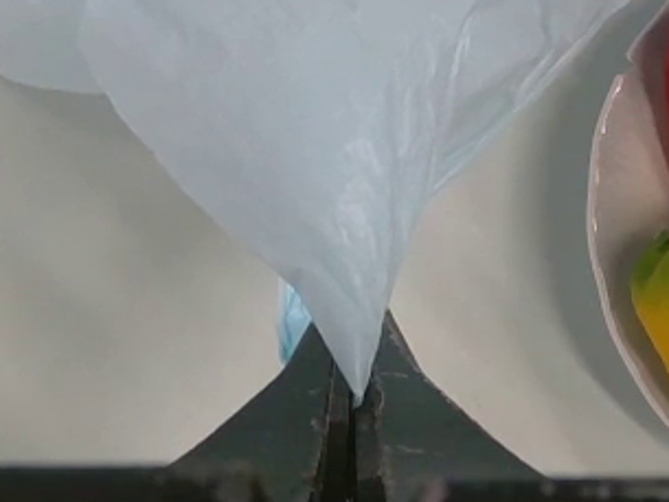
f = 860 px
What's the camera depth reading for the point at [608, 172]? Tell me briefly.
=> Seen from the camera, the point at [608, 172] lies at a depth of 27.0 centimetres.
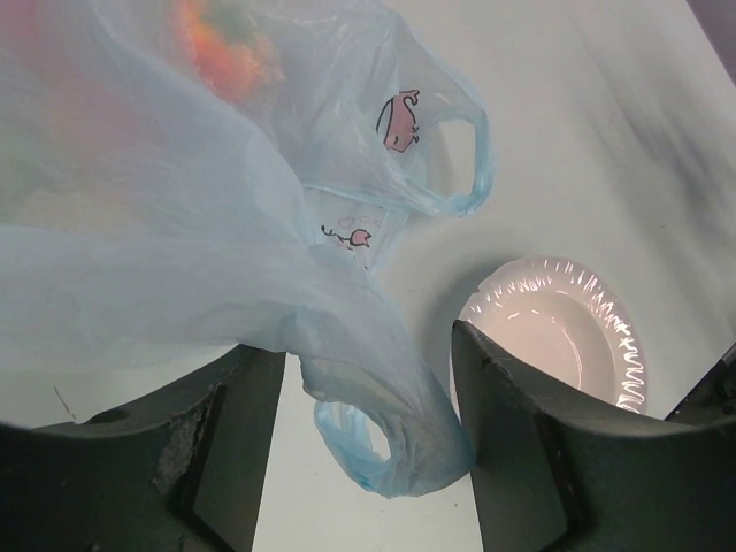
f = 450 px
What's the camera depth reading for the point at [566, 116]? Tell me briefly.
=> Seen from the camera, the point at [566, 116] lies at a depth of 49.6 centimetres.
